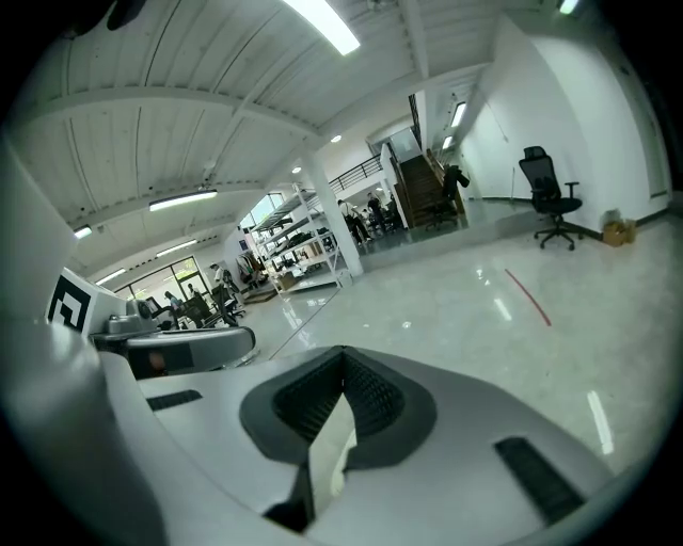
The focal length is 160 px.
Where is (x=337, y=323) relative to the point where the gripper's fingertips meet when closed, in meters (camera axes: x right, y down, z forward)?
(-0.052, 0.549, 1.654)

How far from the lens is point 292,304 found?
307.4 cm

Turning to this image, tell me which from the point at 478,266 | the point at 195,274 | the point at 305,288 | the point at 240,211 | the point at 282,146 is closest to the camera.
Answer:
the point at 478,266

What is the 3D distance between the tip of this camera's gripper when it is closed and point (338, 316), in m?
1.891

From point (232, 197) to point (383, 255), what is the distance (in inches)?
154.62

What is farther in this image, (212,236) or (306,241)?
(212,236)

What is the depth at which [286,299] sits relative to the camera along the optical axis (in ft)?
11.977

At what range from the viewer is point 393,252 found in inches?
110.54

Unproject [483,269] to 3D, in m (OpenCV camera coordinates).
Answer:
(1.546, -0.011, 1.437)

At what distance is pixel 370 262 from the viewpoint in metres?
3.107

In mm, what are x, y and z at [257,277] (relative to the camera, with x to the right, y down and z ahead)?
(-3518, 310, 6192)

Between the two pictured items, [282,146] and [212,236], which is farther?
[212,236]

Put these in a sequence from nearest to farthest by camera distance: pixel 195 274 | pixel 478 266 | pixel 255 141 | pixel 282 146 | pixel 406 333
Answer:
pixel 406 333 < pixel 478 266 < pixel 255 141 < pixel 282 146 < pixel 195 274

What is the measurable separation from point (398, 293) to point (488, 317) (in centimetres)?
101.4

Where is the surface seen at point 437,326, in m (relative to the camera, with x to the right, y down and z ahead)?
(0.714, 0.431, 1.087)

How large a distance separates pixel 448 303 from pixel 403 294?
0.550 m

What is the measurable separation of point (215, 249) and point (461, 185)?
7.608 metres

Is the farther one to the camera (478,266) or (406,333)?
(478,266)

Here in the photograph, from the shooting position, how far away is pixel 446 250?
234.3cm

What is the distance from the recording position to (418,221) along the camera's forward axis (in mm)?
4119

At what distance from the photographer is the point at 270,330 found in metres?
2.282

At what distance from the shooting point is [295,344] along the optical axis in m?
1.661

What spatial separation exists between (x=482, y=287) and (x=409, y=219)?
3.286 metres

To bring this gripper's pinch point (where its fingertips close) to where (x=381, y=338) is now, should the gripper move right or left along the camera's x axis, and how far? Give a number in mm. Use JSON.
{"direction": "right", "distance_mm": 326}

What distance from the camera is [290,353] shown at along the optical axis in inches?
60.00

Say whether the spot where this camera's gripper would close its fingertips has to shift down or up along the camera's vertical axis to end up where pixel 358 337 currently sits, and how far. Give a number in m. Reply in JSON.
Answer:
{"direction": "down", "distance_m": 0.559}

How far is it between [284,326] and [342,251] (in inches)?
68.32
